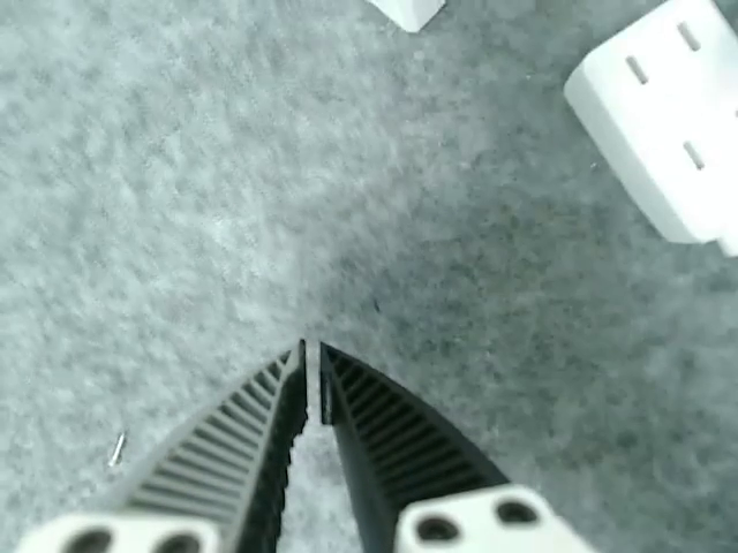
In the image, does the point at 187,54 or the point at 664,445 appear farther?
the point at 187,54

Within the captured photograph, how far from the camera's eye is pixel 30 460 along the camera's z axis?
158mm

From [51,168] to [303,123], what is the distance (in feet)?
0.269

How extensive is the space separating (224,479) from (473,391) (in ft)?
0.238

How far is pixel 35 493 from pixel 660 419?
0.176m

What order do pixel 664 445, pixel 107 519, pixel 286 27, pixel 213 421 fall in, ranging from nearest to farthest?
pixel 107 519 < pixel 213 421 < pixel 664 445 < pixel 286 27

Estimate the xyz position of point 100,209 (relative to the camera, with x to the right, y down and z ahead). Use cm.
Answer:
(-8.0, -2.1, 15.8)

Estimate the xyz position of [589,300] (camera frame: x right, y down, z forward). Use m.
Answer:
(0.056, 0.006, 0.130)

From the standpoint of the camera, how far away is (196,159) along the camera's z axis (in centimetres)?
15.3

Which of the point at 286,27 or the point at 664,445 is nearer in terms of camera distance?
the point at 664,445

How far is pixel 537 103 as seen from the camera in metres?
0.135

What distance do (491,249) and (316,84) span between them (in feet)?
0.221

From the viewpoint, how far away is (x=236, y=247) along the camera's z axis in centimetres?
14.9

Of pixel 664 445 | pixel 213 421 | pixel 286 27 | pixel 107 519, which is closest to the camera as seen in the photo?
pixel 107 519

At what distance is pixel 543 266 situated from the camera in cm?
13.3

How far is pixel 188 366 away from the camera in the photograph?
150 mm

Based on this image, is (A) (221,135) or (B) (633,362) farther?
(A) (221,135)

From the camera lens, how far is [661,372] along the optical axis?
0.413ft

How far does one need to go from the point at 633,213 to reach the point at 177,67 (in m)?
0.134

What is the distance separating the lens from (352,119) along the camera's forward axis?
0.473 ft

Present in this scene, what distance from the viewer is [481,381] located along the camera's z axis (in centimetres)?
13.4

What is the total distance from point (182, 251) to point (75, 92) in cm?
6.3

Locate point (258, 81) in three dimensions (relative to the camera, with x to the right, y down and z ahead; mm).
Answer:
(-31, -57, 150)
